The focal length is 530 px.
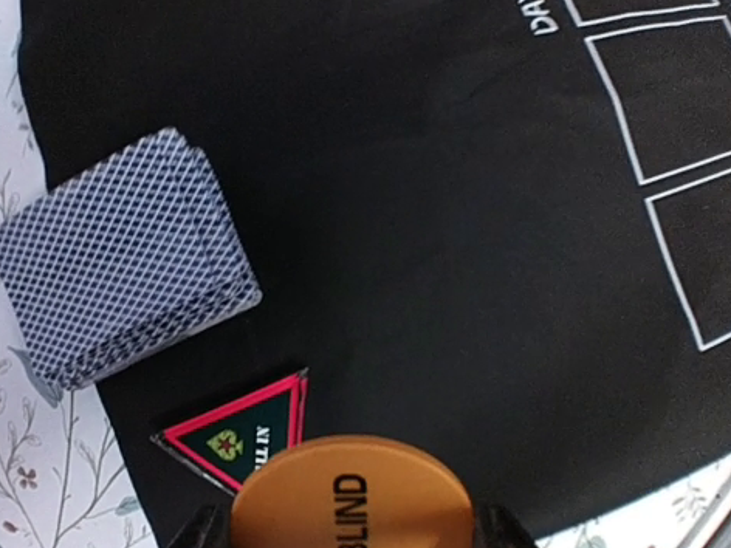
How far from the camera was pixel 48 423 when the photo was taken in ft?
0.646

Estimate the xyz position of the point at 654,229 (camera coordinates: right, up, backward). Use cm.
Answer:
(12.5, 1.9, -20.6)

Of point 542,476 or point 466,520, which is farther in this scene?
point 542,476

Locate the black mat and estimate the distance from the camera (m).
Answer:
(446, 209), 0.203 m

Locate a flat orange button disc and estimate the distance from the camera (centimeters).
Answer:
(352, 527), 9.0 centimeters

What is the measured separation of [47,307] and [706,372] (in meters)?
0.273

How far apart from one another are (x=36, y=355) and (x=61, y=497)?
75 mm

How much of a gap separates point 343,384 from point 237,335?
0.045 metres

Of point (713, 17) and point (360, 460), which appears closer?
point (360, 460)

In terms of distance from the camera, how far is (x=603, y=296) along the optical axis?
204mm

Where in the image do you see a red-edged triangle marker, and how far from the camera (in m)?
(239,435), 0.195 m

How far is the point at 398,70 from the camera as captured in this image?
0.202 m

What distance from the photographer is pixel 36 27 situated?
195 millimetres

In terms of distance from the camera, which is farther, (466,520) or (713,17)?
(713,17)

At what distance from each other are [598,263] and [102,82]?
0.730 feet

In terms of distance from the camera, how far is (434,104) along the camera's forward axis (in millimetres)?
203

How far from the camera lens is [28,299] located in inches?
6.94

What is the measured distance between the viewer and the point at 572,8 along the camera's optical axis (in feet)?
0.679

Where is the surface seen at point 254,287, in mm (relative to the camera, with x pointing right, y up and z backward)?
(-38, -5, -178)

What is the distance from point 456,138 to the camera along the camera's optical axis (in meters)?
0.203
